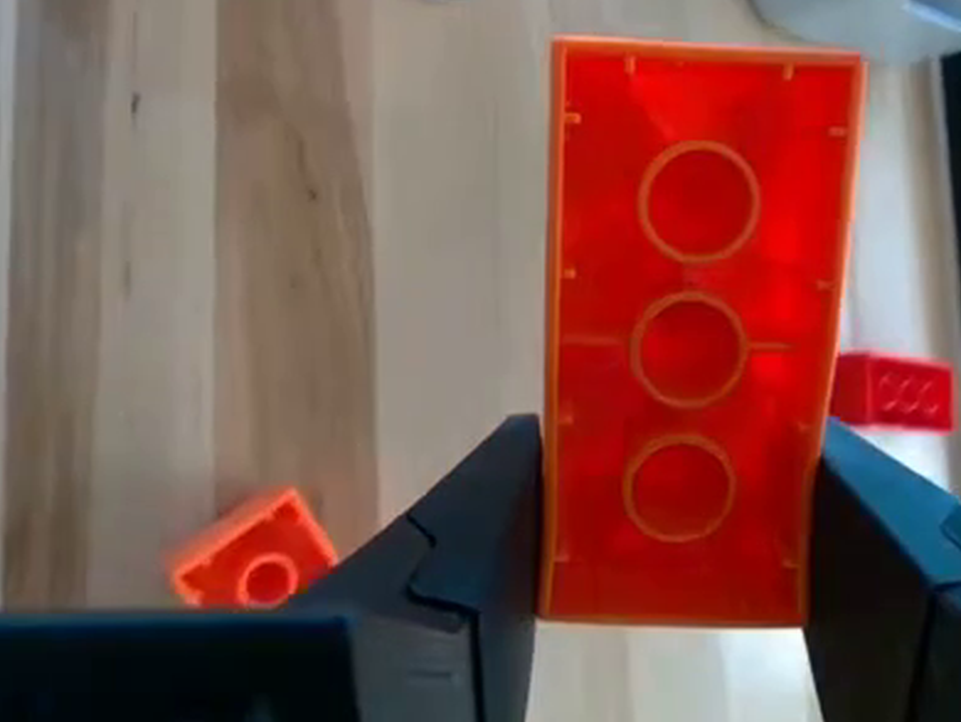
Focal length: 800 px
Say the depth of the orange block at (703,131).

0.081 m

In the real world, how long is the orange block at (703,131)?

0.062 m

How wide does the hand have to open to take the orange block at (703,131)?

0.030 m

